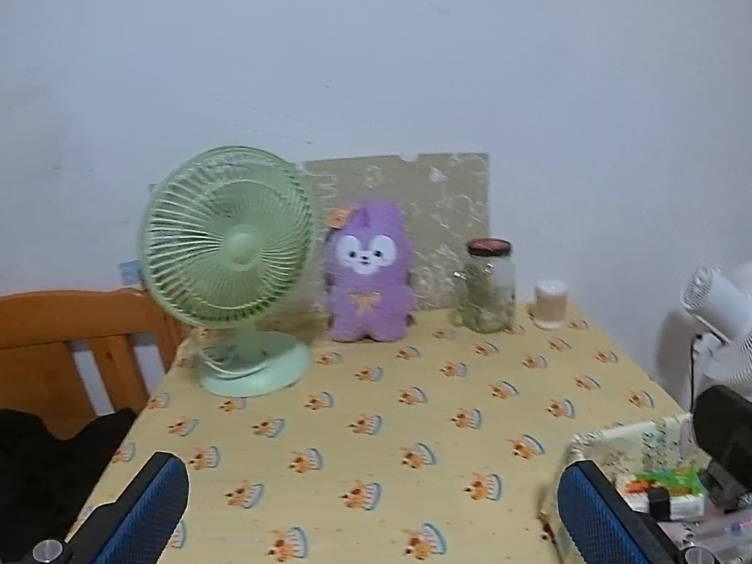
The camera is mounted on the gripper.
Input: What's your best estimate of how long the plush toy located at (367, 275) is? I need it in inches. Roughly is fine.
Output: 9 in.
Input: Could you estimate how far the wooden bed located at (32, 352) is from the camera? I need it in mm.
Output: 767 mm.
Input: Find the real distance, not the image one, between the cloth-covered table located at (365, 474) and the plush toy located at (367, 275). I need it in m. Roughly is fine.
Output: 0.33 m.
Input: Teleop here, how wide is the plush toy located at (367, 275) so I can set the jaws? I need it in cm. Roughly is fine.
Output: 13 cm.
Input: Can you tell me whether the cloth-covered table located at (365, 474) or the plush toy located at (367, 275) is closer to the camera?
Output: The cloth-covered table.
